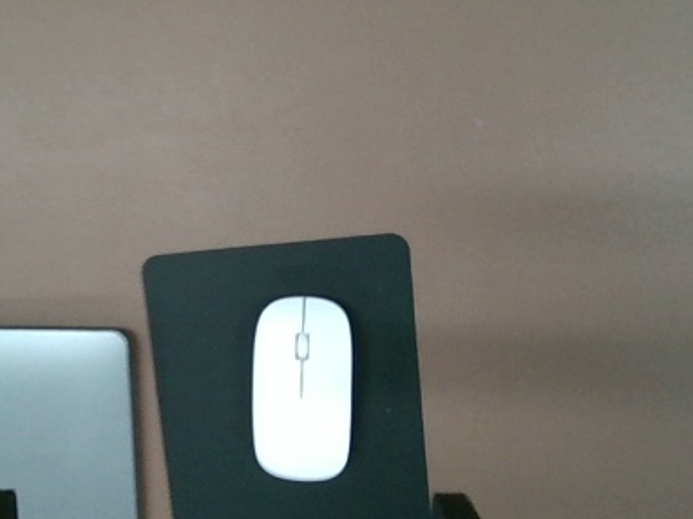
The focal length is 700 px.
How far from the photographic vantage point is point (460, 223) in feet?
1.368

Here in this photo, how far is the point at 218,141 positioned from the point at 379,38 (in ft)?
0.362

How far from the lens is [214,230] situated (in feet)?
1.376

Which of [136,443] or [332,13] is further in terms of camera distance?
[136,443]

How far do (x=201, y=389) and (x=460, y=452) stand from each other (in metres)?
0.162

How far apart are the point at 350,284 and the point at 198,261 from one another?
0.306ft

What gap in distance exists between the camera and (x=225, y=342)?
427mm

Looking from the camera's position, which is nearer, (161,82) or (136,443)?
(161,82)

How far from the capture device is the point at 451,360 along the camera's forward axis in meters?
0.426

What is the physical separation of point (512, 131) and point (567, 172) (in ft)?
0.127

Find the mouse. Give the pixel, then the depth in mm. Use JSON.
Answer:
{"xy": [303, 387], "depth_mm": 412}

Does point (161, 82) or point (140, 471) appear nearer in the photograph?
point (161, 82)

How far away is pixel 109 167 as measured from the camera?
416 millimetres

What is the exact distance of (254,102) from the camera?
0.410 meters

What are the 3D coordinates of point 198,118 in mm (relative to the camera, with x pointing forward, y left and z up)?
(412, 89, 84)

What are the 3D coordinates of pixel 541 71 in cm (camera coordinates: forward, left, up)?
(40.7, -10.8, 10.5)

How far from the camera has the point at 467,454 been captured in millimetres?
432

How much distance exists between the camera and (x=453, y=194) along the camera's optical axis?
1.361 ft
